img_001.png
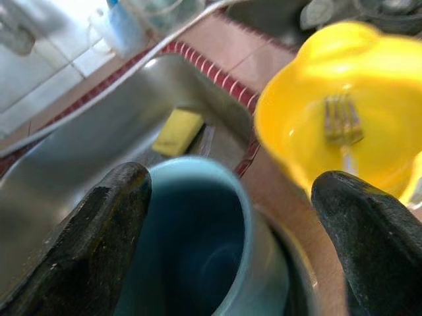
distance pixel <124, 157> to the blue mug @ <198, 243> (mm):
393
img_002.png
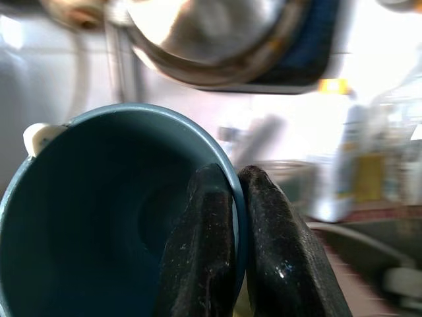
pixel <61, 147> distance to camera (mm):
77
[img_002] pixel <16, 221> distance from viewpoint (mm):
73
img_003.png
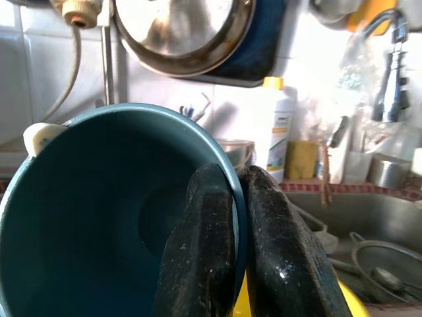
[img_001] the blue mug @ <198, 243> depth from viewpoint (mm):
184
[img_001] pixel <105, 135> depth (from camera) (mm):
495
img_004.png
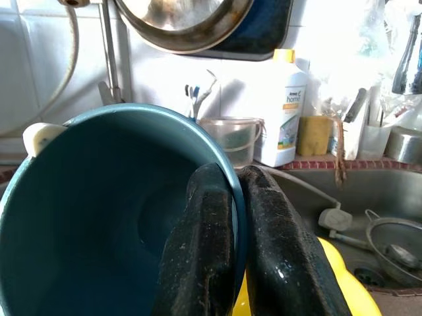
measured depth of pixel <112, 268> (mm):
106
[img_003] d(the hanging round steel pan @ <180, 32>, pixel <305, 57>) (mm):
292
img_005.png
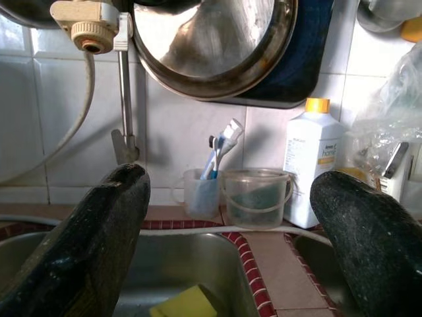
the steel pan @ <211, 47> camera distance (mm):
400
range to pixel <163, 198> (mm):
534
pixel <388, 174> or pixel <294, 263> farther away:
pixel <388, 174>
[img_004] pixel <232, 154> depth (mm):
496
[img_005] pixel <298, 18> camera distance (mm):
427
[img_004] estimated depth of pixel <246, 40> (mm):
497
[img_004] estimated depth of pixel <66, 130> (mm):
74
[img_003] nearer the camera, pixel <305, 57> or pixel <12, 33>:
pixel <12, 33>
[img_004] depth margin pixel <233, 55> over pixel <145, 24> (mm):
70
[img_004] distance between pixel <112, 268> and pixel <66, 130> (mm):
62
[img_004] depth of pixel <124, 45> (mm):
511
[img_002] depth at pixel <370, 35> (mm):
466
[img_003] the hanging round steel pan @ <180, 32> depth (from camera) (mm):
473
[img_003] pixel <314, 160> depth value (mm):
629
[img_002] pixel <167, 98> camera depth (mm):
443
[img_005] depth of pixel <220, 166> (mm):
533
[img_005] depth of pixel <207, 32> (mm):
395
